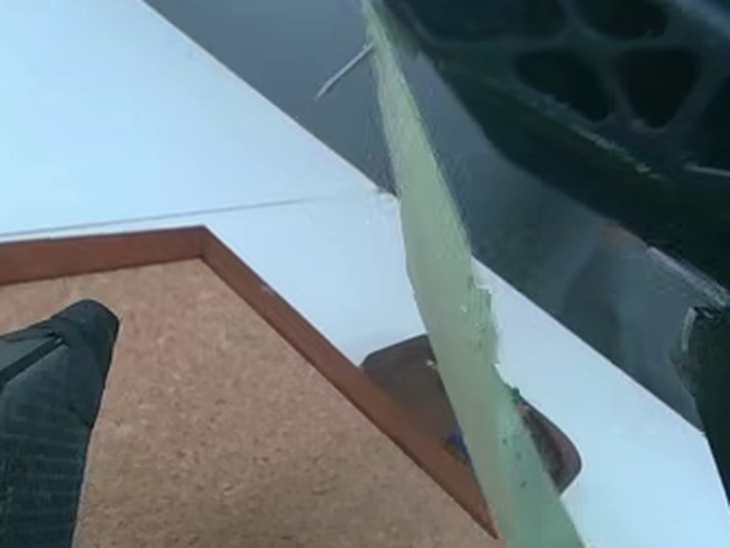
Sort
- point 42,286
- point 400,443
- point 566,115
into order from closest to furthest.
point 566,115
point 42,286
point 400,443

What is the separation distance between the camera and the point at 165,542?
8.11 inches

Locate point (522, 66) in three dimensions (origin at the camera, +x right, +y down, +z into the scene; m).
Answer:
(0.016, -0.020, 0.085)

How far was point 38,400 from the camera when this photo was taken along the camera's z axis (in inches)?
3.08

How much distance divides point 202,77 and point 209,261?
0.271m

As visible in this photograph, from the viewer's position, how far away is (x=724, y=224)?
87 millimetres

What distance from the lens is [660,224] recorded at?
0.090 metres

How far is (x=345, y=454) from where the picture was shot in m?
0.279

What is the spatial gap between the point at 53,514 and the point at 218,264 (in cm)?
25.7

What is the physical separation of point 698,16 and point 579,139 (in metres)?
0.015

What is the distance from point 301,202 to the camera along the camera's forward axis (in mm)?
474

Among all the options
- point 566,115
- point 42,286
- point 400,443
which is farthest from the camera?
point 400,443

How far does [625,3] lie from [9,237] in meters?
0.254

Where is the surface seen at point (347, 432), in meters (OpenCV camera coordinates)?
(-0.006, 0.054, 0.291)

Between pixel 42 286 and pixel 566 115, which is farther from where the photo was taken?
pixel 42 286

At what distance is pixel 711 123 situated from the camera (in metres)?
0.084

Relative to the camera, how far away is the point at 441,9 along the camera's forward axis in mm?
85

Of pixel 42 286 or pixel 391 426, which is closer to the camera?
pixel 42 286

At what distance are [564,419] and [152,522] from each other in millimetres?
260

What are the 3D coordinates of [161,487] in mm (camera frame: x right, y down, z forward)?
(-53, 56, 221)

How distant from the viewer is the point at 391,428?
0.306 m
